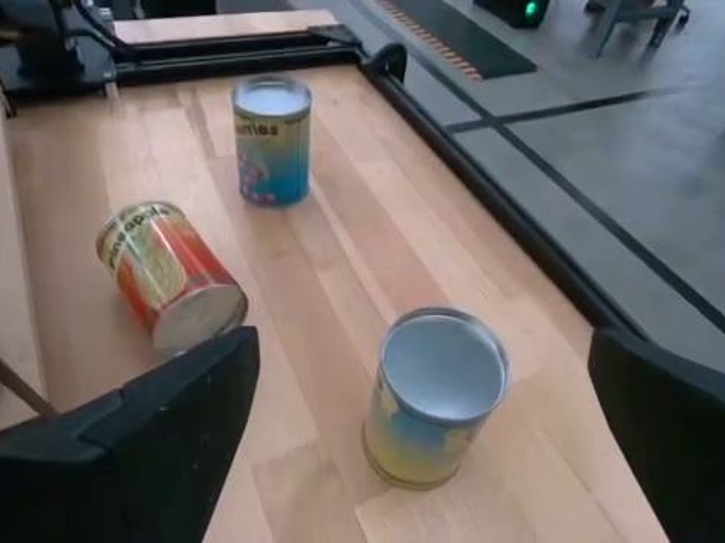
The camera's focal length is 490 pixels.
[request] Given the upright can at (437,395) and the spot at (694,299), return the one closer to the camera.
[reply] The upright can at (437,395)
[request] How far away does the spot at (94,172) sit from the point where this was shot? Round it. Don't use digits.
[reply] Forty-seven centimetres
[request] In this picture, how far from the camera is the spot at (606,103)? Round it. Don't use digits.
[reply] Two hundred sixty-one centimetres
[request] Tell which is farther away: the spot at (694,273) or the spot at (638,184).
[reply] The spot at (638,184)
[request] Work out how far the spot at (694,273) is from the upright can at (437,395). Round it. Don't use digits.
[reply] One hundred eighty-nine centimetres
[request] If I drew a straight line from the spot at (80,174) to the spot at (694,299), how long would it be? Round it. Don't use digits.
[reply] One hundred eighty-five centimetres
